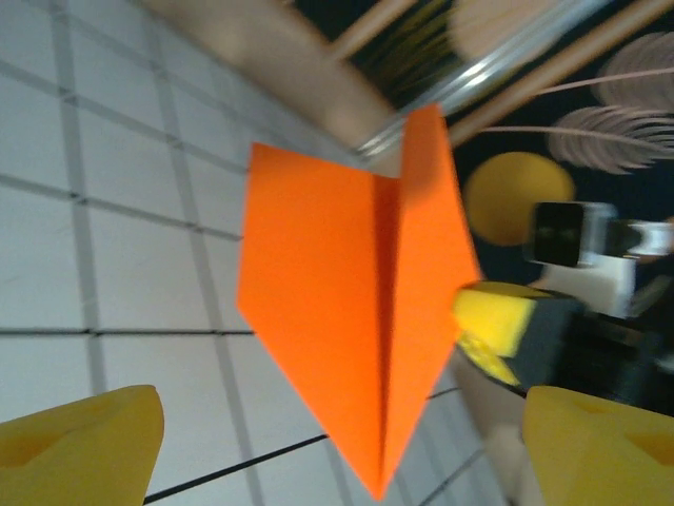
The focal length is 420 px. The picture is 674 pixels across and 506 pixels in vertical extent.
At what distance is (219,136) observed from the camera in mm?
482

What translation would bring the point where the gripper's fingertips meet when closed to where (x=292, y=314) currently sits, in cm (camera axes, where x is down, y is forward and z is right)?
(-0.3, 12.8, -2.4)

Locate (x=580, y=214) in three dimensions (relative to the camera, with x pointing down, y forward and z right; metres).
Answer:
(-0.025, 0.250, 0.149)

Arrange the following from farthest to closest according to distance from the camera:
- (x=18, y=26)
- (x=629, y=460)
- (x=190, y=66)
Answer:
1. (x=190, y=66)
2. (x=18, y=26)
3. (x=629, y=460)

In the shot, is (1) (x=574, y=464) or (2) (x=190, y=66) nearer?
(1) (x=574, y=464)

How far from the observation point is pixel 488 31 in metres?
0.769

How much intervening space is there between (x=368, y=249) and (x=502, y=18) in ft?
2.433

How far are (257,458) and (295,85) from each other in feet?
1.942

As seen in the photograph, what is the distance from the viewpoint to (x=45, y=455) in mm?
64

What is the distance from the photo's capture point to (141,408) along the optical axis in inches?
3.37

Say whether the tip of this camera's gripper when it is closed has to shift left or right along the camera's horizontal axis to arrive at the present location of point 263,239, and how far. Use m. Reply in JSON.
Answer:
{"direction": "left", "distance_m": 0.040}

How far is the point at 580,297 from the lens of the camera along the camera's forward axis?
260 mm

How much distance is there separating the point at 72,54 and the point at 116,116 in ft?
0.205

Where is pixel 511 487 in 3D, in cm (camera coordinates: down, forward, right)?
(38.4, 68.4, 29.2)

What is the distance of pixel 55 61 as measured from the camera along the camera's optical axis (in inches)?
13.16

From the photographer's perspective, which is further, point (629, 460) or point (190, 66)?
point (190, 66)

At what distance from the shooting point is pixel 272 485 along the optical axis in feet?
0.999

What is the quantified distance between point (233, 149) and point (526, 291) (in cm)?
37.4

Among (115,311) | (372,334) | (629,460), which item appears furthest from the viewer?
(115,311)

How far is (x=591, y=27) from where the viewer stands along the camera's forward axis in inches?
28.91

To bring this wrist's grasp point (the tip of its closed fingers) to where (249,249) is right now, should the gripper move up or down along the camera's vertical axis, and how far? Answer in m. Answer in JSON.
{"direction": "up", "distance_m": 0.037}

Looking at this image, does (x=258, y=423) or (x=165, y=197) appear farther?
(x=165, y=197)

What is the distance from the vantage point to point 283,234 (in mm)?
224

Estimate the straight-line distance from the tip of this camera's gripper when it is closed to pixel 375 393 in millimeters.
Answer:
136

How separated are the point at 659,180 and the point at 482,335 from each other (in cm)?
64.5

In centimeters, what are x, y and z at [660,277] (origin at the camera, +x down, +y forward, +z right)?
(3.4, 62.7, 49.6)

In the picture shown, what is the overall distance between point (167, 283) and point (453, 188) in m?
0.223
